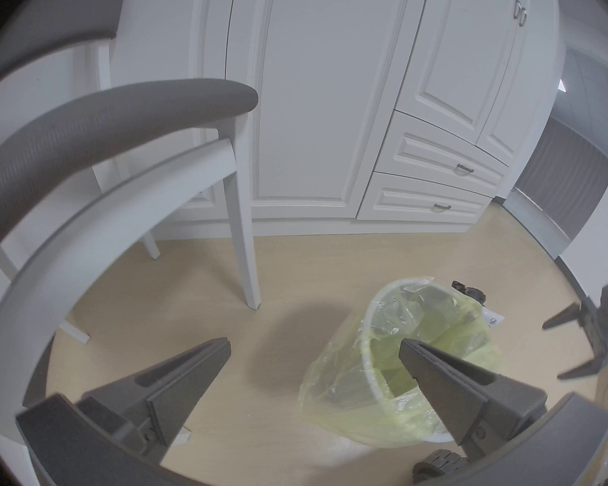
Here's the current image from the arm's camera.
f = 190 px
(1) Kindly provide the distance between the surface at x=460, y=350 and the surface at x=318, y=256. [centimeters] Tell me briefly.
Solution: ~46.0 cm
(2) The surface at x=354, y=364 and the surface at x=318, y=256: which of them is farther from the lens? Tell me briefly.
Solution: It's the surface at x=318, y=256.
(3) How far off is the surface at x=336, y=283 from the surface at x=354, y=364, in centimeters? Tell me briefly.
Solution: Around 36.4 cm, point to point.
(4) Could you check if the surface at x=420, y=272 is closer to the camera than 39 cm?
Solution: no
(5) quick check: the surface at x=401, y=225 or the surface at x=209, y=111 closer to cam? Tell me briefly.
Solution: Looks like the surface at x=209, y=111.
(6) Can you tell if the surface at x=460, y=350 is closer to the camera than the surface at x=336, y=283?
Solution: yes
